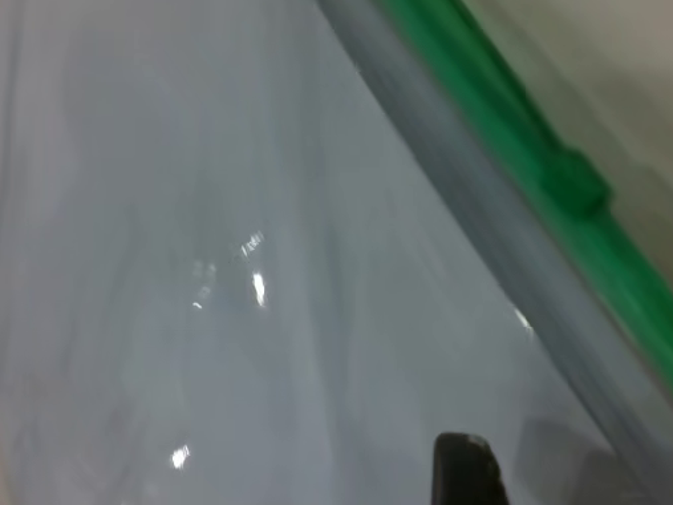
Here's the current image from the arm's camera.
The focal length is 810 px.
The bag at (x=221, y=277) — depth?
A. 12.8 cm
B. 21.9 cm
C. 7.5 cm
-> B
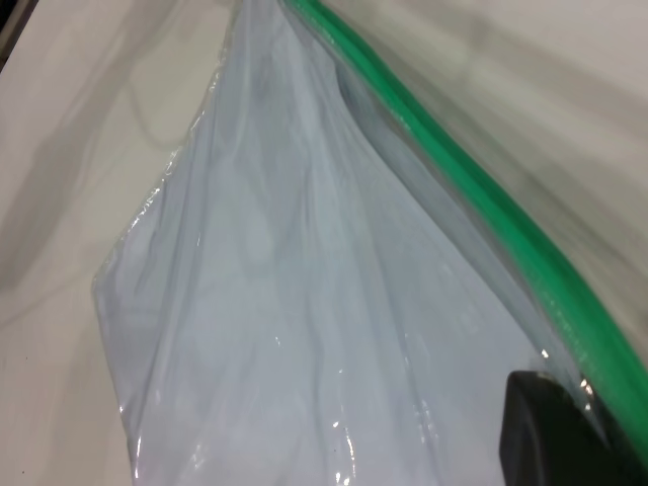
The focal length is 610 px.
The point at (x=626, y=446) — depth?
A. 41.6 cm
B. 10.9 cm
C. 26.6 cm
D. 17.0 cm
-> B
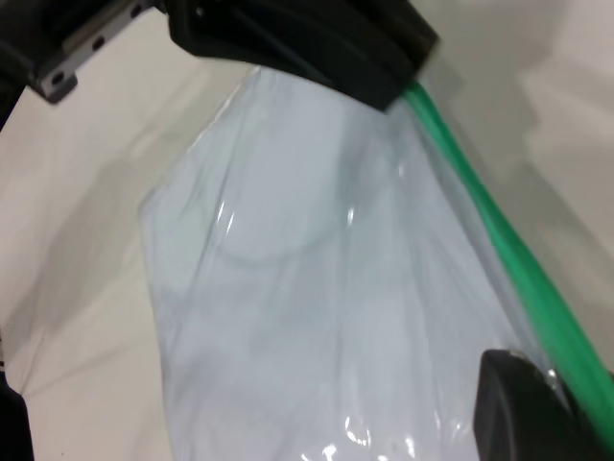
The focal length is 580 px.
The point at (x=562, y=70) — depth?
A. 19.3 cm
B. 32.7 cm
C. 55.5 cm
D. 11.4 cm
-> A
